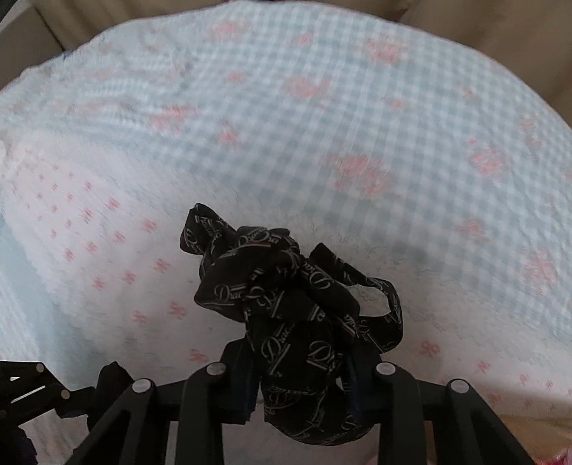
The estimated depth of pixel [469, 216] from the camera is 22.5 cm.
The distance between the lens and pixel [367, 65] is 26.6 cm.
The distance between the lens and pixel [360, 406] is 6.1 cm.
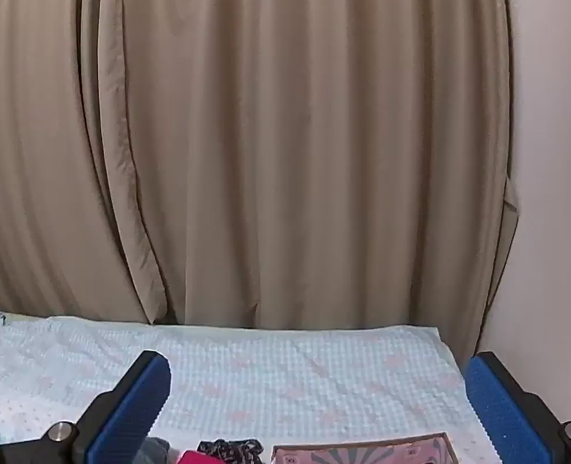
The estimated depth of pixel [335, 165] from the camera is 84.6 cm.
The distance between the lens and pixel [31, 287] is 101.8 cm.
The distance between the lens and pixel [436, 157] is 86.0 cm.
